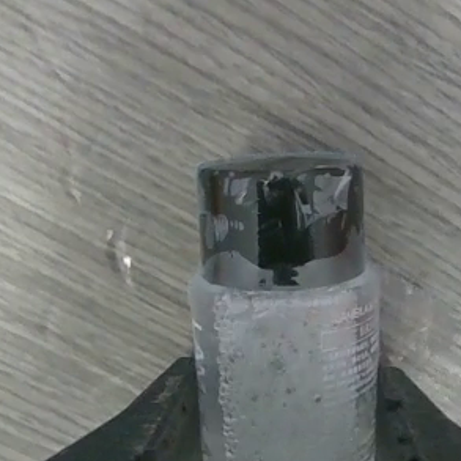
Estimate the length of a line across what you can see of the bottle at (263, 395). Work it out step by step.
Actual size ≈ 3.1 cm
Endpoints: (200, 395), (375, 395)
Size in pixels = 375 − 200 = 175 px
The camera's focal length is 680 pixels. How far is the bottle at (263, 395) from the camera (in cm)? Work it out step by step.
Distance = focal length × actual size / size in pixels = 680 × 3.1 / 175 = 12.0 cm
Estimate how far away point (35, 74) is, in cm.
13.1
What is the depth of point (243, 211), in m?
0.109
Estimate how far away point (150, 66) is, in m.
0.131
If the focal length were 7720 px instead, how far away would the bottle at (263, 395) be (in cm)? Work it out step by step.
Distance = focal length × actual size / size in pixels = 7720 × 3.1 / 175 = 136.8 cm
